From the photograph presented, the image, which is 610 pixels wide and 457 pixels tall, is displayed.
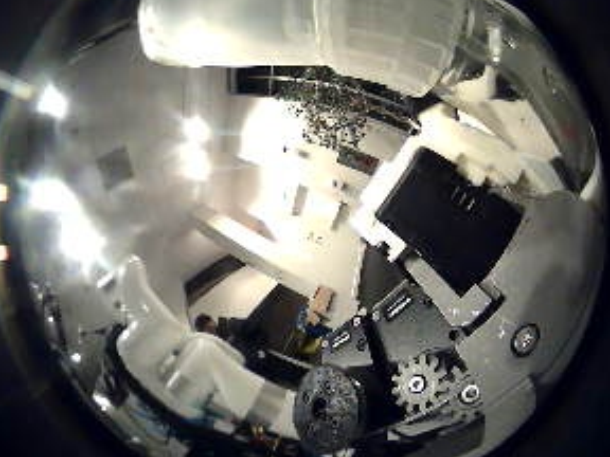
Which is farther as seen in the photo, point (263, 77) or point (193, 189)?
point (193, 189)

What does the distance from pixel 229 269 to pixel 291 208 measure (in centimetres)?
294.9

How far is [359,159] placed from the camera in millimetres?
2733

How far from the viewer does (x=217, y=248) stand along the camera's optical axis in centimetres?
506.8

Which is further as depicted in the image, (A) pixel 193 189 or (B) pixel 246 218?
(B) pixel 246 218

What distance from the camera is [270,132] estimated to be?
3226mm

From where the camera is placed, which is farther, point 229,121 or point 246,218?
point 246,218

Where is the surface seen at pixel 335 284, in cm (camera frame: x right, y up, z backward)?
(59.6, -111.4, -306.2)

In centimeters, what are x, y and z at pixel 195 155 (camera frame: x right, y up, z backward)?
(-276.9, 178.4, -331.8)

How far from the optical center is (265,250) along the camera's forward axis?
3412 mm

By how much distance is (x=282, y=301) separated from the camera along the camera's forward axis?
453.8 centimetres

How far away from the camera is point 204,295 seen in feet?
13.090

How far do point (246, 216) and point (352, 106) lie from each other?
431.4 centimetres

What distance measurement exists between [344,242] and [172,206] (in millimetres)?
4457

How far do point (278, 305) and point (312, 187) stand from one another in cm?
341.3

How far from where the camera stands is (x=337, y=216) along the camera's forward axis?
12.920 feet

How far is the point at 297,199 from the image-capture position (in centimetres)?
409.7

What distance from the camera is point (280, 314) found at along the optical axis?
164.99 inches

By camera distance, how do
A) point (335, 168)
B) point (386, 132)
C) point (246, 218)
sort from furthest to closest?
point (246, 218) > point (335, 168) > point (386, 132)

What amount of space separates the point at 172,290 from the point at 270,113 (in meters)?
5.410

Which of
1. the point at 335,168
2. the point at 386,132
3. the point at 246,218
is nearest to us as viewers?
the point at 386,132

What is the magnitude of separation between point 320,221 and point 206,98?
14.103 feet

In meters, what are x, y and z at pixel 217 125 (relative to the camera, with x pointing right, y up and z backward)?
(-2.369, 2.676, -3.428)
